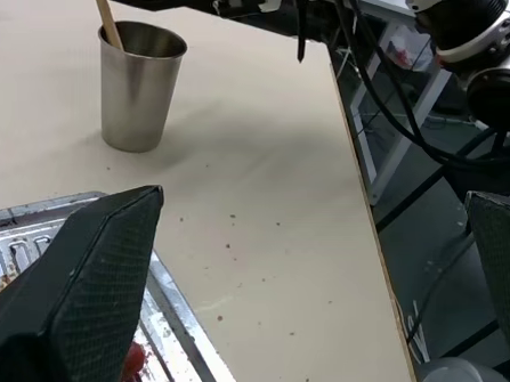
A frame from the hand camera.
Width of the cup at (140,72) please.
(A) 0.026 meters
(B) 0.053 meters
B
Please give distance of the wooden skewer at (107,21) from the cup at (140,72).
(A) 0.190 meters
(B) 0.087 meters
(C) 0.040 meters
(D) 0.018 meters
C
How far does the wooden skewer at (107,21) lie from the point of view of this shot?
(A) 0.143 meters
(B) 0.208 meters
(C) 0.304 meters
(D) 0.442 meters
C
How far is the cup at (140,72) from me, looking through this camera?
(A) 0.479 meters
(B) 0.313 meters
B
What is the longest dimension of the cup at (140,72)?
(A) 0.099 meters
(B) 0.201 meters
A
